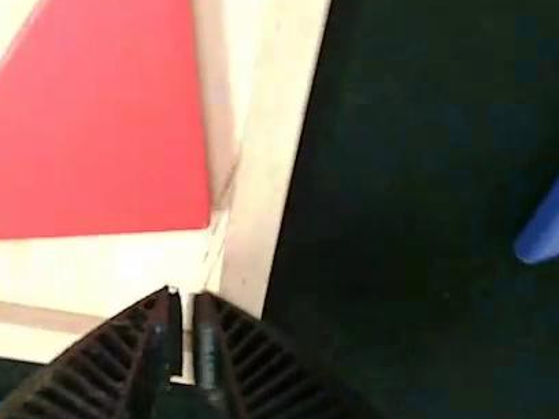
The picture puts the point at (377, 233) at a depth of 14 cm.
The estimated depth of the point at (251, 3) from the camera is 12 cm.
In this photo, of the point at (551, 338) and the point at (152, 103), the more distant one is the point at (551, 338).
